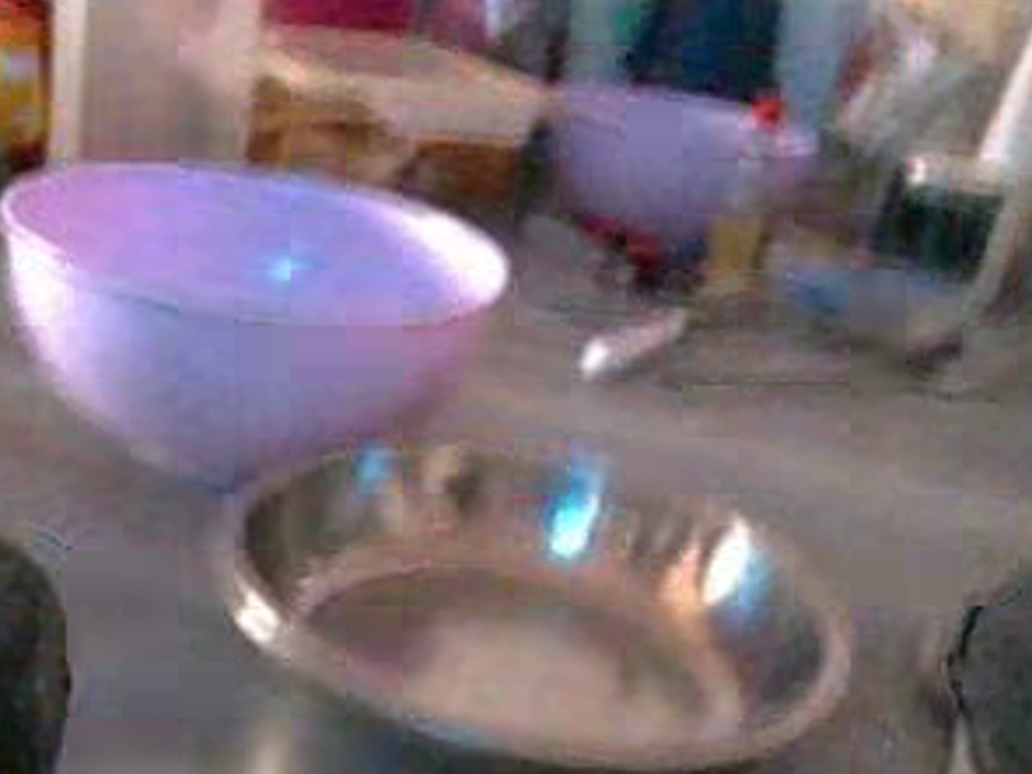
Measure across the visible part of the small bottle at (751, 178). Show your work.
Actual span ≈ 8.8 cm
Endpoints: (723, 294), (772, 97)
Span in the image = √((772 - 723)² + (294 - 97)²) = 203 px
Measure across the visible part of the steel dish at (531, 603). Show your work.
Actual span ≈ 13.4 cm
Endpoints: (222, 535), (847, 674)
Span in the image = √((847 - 222)² + (674 - 535)²) = 640 px
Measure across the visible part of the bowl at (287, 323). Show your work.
Actual span ≈ 12.0 cm
Endpoints: (22, 323), (484, 323)
Span in the image = 484 - 22 = 462 px
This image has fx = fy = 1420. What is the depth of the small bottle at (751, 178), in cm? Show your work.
Depth = focal length × actual span / span in the image = 1420 × 8.8 / 203 = 61.6 cm
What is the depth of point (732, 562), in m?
0.35
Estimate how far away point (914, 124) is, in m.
0.74
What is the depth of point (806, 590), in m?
0.33
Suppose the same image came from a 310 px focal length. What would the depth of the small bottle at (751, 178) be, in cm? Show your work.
Depth = focal length × actual span / span in the image = 310 × 8.8 / 203 = 13.4 cm
